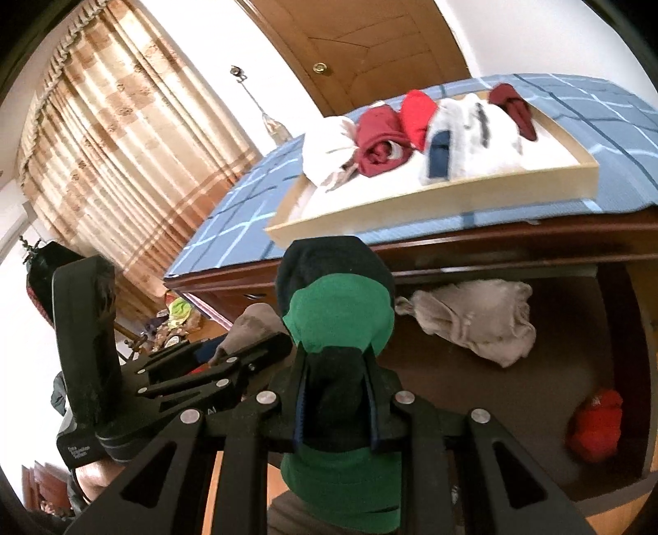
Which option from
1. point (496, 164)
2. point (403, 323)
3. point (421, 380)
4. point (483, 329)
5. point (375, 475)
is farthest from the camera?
point (403, 323)

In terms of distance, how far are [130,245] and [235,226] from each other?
1937mm

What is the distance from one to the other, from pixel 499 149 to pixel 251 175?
65.5 cm

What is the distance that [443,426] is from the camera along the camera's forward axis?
0.066 metres

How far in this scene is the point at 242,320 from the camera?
0.590 ft

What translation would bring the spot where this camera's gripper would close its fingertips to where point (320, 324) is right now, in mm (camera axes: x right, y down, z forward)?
(-5, -20, -29)

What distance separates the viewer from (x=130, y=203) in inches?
52.15

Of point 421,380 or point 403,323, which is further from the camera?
point 403,323

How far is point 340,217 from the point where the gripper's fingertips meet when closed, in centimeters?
11.9

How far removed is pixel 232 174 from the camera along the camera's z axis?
1.250m

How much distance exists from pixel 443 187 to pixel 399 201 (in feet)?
0.114

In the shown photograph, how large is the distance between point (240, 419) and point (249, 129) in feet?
5.019

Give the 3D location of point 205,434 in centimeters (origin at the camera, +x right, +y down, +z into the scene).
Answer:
(-4.0, 4.8, 6.2)

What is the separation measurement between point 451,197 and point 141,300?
9.312ft

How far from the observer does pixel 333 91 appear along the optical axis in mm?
1062

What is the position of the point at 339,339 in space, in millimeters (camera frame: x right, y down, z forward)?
(3, 22, 96)

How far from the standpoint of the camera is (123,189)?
4.061 ft

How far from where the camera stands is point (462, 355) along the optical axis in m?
0.247

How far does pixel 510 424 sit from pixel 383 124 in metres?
0.352

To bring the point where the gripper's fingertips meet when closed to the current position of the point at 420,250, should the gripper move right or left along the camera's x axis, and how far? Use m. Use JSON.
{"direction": "right", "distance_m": 0.067}

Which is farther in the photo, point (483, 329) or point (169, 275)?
point (169, 275)

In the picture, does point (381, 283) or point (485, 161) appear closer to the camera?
point (381, 283)

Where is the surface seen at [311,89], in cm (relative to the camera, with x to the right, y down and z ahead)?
(-10.9, -102.8, 104.7)

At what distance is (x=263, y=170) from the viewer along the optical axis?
1.952ft

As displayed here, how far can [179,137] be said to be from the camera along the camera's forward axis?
1081 millimetres

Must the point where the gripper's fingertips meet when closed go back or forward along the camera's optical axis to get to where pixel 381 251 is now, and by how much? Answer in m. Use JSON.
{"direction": "forward", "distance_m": 0.072}

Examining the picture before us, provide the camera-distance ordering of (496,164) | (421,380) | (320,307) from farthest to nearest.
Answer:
1. (421,380)
2. (496,164)
3. (320,307)
